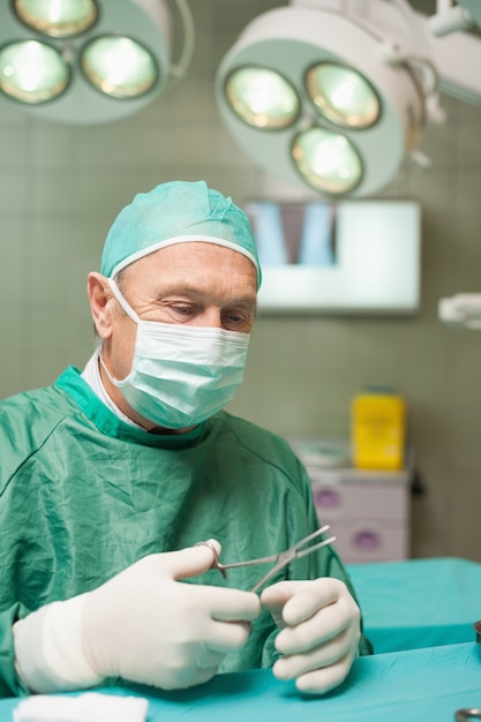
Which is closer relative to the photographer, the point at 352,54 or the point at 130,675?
the point at 130,675

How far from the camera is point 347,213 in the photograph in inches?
152

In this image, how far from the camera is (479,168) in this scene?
3.91m

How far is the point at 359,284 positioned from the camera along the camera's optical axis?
3.89m

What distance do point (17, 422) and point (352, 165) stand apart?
1002 mm

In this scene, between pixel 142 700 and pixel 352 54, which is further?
pixel 352 54

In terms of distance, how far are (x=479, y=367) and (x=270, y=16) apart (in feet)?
8.81

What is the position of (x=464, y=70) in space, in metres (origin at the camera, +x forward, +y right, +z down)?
(1.86, 0.54, -0.70)

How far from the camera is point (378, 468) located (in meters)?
3.58

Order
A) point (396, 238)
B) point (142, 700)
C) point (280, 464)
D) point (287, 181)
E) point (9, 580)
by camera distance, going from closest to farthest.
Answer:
point (142, 700)
point (9, 580)
point (280, 464)
point (287, 181)
point (396, 238)

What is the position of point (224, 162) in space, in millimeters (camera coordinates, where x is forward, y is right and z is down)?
(4023, -84, -1040)

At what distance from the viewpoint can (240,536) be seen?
1305 mm

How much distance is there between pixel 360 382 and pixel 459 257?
0.81m

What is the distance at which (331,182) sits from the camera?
1.87 meters

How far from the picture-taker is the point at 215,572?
1245mm

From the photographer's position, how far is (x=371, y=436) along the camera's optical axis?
11.8 ft

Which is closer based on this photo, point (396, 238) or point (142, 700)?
point (142, 700)

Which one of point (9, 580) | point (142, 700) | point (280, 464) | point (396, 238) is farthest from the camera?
point (396, 238)

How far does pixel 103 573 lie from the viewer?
3.89ft

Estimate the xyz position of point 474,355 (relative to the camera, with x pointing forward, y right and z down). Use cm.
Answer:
(394, 120, -3)

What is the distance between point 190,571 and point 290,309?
10.00 feet

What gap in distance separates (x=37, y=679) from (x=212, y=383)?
1.68 feet

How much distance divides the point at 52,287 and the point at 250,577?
307 cm
